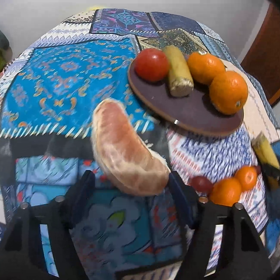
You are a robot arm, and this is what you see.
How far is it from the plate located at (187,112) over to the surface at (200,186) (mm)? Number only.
92

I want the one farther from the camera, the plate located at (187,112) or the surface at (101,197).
plate located at (187,112)

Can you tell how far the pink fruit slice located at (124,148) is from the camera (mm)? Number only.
103

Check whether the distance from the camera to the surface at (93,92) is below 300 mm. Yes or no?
yes

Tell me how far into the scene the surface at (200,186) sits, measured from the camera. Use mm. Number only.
119

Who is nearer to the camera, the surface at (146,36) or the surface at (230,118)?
surface at (230,118)

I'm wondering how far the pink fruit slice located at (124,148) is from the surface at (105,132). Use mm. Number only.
21

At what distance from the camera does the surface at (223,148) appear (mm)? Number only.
152

